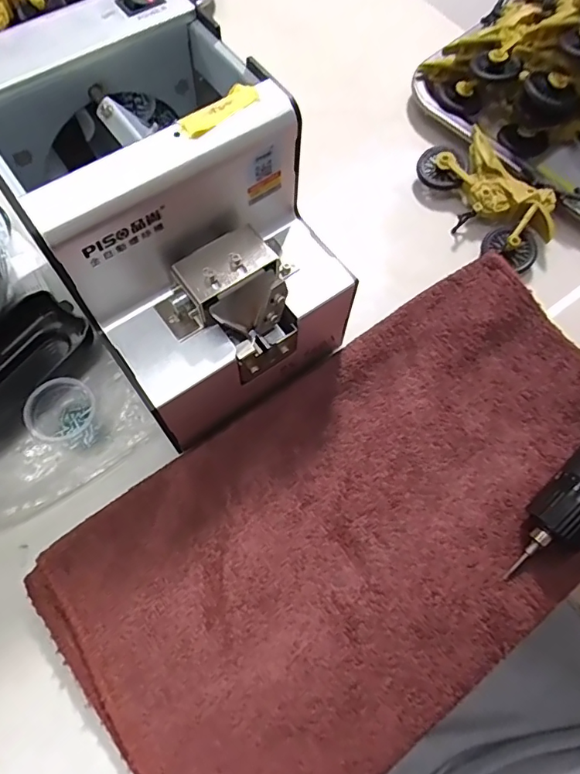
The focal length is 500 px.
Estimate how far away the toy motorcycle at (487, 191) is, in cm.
37.5
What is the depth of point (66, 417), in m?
0.274
